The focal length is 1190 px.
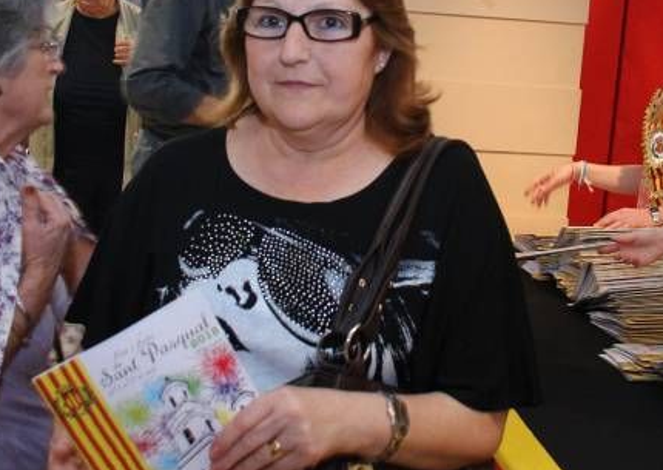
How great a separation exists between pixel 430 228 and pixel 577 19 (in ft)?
8.81

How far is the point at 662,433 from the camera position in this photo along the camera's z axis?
1983mm

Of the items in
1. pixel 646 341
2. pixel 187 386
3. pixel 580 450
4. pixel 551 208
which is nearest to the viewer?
pixel 187 386

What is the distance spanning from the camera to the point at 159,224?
1448mm

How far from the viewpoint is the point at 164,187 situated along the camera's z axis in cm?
146

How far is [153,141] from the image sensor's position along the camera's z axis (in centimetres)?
332

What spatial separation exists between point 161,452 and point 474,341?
14.8 inches

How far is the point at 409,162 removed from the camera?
1.45 metres

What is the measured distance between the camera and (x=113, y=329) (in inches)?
58.0

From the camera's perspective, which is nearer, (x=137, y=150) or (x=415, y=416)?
(x=415, y=416)

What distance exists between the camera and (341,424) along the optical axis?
51.4 inches

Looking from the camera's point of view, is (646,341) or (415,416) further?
(646,341)

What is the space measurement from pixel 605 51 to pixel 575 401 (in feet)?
8.11

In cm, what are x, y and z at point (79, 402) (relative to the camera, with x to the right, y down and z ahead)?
(-27, 18, 130)

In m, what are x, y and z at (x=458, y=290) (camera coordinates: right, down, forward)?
(0.15, 0.06, 1.39)

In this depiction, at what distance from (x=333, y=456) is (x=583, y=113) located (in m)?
3.26

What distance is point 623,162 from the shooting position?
4.44 meters

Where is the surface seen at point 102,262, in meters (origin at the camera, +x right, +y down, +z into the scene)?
(-0.28, 0.03, 1.48)

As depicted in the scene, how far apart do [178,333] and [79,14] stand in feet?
9.93

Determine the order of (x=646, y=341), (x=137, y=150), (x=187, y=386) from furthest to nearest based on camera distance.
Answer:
1. (x=137, y=150)
2. (x=646, y=341)
3. (x=187, y=386)

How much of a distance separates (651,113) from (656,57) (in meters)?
1.16

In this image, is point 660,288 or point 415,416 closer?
point 415,416

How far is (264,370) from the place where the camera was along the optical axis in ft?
4.58
